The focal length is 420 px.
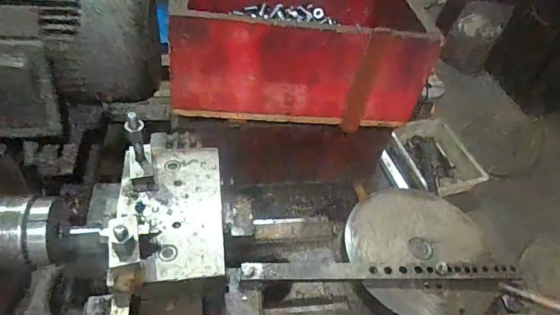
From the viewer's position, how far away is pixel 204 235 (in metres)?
0.455

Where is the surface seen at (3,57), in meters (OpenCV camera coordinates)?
(-0.352, -0.127, 0.539)

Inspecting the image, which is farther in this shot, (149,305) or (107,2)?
(107,2)

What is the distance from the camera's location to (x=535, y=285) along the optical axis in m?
1.748

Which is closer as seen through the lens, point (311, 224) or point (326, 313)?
point (326, 313)

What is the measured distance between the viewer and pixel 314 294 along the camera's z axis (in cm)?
52.6

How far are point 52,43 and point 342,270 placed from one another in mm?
494

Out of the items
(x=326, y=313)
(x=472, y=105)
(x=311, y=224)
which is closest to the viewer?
(x=326, y=313)

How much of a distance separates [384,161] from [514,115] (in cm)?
152.3

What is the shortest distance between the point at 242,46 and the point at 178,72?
9.1 cm

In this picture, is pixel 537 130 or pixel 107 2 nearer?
pixel 107 2

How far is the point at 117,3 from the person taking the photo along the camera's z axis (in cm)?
61.2

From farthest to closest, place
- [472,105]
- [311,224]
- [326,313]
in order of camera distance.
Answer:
1. [472,105]
2. [311,224]
3. [326,313]

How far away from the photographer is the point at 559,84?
1.898 metres

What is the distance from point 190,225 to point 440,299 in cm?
29.7

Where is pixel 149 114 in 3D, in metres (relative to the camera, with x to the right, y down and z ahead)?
(-0.273, -0.089, 0.885)

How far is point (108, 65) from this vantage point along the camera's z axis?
628 mm

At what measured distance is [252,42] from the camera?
1.794 ft

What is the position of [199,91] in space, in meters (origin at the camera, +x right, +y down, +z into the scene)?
(-0.109, -0.090, 0.578)

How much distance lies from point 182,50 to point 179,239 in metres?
0.238

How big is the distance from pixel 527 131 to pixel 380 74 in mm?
1705

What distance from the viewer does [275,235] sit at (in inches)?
22.02

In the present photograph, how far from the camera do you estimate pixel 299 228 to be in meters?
0.564
